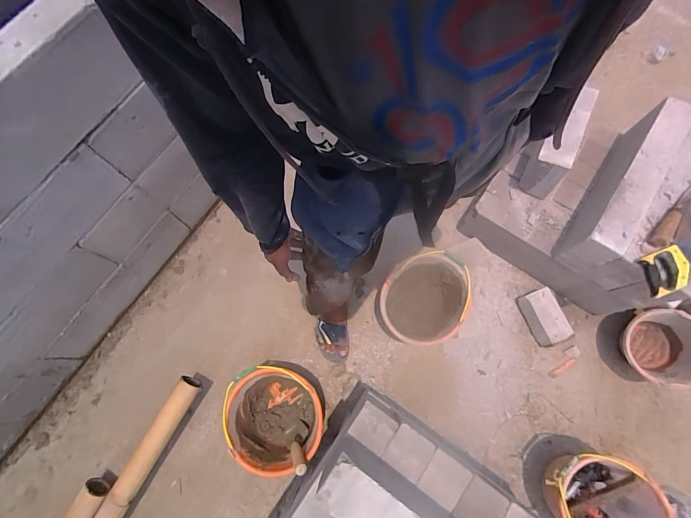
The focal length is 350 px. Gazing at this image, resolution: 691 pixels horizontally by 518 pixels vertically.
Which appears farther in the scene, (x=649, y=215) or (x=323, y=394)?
(x=323, y=394)

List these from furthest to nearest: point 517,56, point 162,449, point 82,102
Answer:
point 162,449
point 82,102
point 517,56

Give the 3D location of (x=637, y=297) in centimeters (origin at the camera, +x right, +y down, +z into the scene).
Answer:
(91.8, 12.2, 110.5)

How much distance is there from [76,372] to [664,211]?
199.7 centimetres

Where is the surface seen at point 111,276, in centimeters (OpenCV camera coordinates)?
(-79.2, 6.0, 118.9)

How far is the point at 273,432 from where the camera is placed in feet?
3.967

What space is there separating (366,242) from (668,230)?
930mm

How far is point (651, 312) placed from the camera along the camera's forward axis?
121.4cm

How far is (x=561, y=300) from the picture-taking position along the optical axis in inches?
53.14

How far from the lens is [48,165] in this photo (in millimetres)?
797

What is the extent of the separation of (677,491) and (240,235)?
1.786 m

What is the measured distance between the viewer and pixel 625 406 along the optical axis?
1255mm

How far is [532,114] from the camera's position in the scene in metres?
0.570

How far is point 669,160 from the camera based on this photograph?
3.489 feet

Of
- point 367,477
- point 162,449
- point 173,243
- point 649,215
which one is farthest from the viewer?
point 173,243

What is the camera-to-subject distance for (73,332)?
1165mm

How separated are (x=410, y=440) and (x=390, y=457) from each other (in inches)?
2.60

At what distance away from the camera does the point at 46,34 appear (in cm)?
69.3

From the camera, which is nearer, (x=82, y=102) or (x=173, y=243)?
(x=82, y=102)

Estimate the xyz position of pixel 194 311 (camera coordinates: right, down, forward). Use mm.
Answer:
(-586, 202, 1363)

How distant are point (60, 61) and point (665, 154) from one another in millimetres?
1603

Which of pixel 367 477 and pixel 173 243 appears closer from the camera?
pixel 367 477

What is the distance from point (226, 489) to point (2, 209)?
1.045 meters
